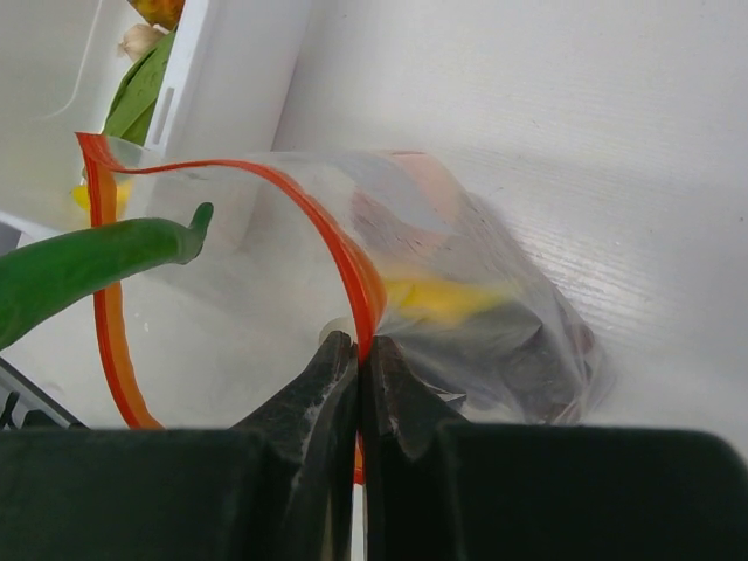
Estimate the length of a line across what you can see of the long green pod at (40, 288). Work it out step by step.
Actual size ≈ 2.0 cm
Edges: (21, 248), (52, 314)
Apparent size = √((52 − 21)² + (314 − 248)²) = 73 px
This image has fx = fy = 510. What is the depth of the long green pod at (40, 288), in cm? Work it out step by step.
Depth = focal length × actual size ÷ apparent size = 510 × 2.0 ÷ 73 = 14.0 cm
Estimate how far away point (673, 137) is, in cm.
32.7
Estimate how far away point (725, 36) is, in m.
0.32
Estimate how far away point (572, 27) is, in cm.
36.3
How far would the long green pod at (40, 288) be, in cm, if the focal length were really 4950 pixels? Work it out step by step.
Depth = focal length × actual size ÷ apparent size = 4950 × 2.0 ÷ 73 = 135.6 cm
